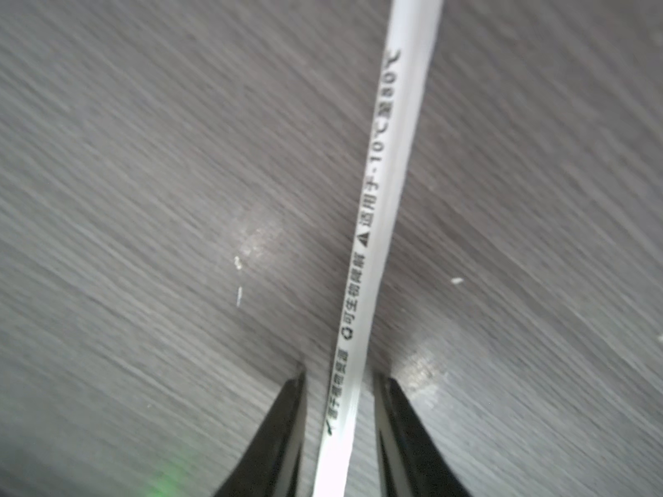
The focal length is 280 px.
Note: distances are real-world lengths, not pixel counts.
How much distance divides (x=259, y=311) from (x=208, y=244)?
2.6 cm

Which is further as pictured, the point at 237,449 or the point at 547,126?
the point at 237,449

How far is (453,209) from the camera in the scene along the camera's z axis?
7.9cm

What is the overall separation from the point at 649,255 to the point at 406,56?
8.8 cm

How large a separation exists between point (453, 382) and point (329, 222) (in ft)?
0.222

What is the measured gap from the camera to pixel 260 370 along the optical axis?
100 mm

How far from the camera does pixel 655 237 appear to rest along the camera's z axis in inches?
3.09

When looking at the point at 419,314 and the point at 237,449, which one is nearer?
the point at 419,314

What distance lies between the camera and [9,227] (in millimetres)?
88

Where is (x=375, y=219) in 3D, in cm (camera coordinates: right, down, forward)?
(1.3, -0.8, 8.1)

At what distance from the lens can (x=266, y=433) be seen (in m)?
0.074

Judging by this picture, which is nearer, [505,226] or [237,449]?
[505,226]

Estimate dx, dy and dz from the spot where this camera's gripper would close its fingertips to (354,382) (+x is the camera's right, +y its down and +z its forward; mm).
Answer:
(8, -4, 1)

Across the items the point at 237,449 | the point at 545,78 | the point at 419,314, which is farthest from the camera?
the point at 237,449

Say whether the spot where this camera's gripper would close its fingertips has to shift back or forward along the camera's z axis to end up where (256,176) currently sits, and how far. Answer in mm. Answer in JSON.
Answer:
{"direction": "back", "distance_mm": 17}

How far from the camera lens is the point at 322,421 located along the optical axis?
105 mm

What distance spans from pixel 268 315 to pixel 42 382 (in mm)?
94

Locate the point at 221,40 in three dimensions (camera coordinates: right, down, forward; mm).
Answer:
(-28, -49, 69)

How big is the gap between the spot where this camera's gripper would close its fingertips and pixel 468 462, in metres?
0.059

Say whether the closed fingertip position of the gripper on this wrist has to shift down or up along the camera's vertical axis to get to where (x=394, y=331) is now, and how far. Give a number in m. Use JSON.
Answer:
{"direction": "up", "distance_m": 0.023}

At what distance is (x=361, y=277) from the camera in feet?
0.284

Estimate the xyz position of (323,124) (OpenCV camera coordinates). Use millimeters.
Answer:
(-2, -31, 74)

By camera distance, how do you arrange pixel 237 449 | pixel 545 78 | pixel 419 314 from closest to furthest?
pixel 545 78, pixel 419 314, pixel 237 449

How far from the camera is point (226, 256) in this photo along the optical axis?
0.087 metres

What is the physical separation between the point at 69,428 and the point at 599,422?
0.656ft

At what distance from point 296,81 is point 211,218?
4.4cm

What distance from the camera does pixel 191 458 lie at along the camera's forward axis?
4.50 inches
